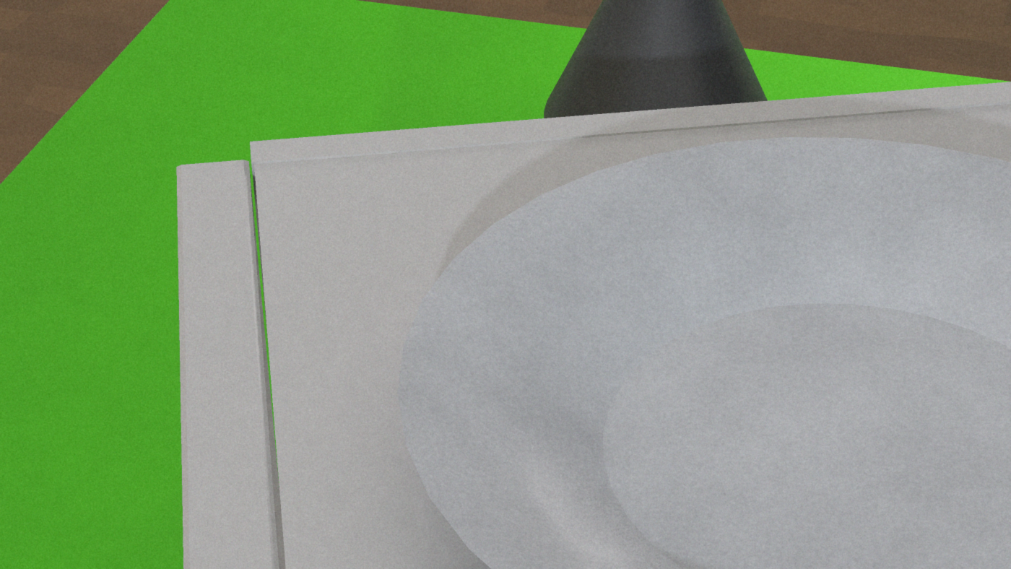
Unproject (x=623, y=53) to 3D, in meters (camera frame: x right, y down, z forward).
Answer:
(0.029, -0.056, 0.492)

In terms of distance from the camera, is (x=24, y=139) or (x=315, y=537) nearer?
(x=315, y=537)

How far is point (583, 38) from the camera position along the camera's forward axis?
508mm

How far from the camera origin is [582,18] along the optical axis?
269.5 centimetres

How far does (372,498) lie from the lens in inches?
12.22

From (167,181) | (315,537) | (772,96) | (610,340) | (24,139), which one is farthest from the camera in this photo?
(24,139)

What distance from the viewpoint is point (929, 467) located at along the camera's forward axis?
0.31 m

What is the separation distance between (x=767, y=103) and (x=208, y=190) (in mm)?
114

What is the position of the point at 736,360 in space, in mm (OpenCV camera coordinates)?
(38, 13, 332)

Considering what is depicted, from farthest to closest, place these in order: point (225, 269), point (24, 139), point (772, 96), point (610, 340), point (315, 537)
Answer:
point (24, 139), point (772, 96), point (225, 269), point (610, 340), point (315, 537)

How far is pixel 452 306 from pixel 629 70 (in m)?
0.18

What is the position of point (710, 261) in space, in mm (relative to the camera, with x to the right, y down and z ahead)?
(35, -4, 347)

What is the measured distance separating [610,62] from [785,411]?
190 mm

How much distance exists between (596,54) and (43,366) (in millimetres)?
234

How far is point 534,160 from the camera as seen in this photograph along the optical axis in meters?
0.39

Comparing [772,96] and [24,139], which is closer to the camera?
[772,96]

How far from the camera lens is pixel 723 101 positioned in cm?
49.6

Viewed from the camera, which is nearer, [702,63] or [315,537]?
[315,537]

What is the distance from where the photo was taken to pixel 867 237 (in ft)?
1.15

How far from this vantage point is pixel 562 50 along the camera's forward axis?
0.81 meters

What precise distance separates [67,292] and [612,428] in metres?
0.39

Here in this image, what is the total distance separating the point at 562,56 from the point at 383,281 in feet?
1.50

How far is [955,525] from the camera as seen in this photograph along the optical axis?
0.30 m
